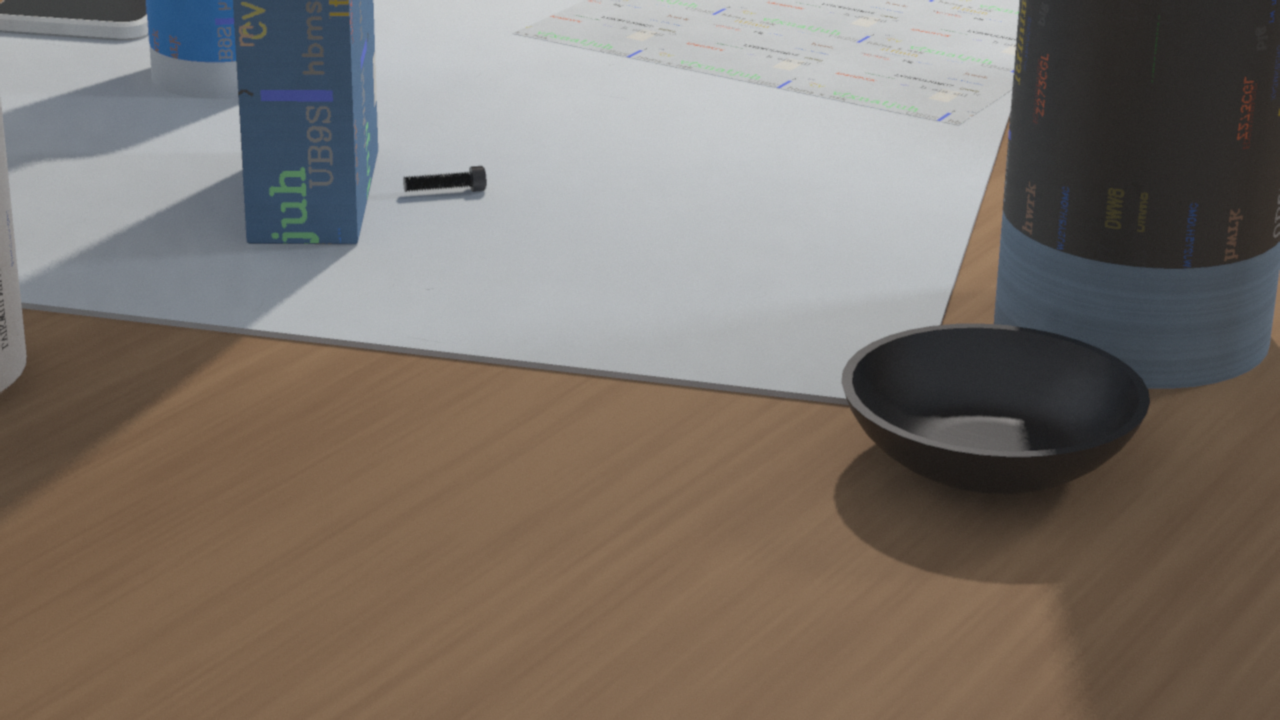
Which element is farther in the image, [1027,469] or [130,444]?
[130,444]

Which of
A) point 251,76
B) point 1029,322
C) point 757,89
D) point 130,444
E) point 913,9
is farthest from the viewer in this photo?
point 913,9

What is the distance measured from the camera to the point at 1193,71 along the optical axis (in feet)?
2.39

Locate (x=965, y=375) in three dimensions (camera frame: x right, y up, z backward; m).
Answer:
(0.097, -0.005, -0.752)

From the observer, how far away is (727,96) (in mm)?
1008

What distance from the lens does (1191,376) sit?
2.532 ft

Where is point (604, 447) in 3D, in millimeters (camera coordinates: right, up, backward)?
(-10, -25, -731)

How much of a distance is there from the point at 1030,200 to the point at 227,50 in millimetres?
364

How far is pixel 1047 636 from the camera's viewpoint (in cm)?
63.9

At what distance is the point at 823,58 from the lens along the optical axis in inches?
41.46

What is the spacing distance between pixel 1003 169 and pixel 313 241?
264 millimetres

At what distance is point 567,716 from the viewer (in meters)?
0.60

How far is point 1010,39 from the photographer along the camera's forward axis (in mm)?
1080

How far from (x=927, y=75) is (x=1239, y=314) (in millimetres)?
292

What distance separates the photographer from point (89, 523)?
685mm

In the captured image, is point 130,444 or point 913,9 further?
point 913,9

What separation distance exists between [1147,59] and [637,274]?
0.20 m

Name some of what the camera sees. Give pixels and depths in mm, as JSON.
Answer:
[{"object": "bowl", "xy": [994, 405], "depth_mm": 748}]
